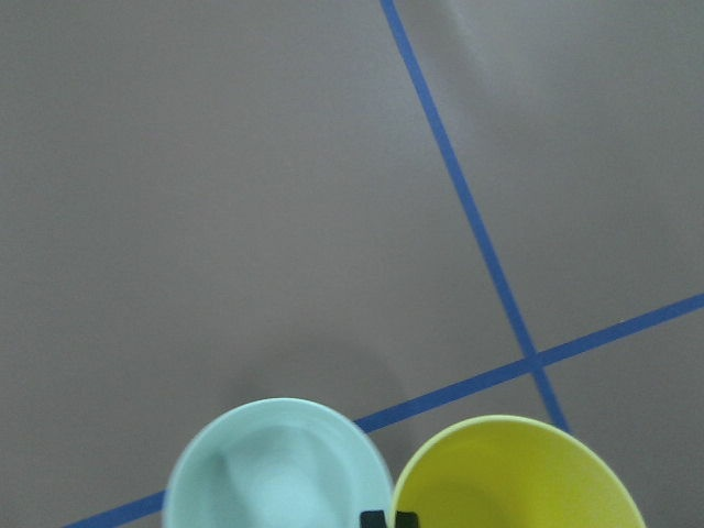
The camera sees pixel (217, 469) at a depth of 11.9 inches.
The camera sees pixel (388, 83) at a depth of 15.1 inches.
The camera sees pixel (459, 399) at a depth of 13.2 inches.
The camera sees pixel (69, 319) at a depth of 12.3 inches.
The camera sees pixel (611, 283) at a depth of 14.6 inches.
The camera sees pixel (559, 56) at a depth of 16.2 inches.
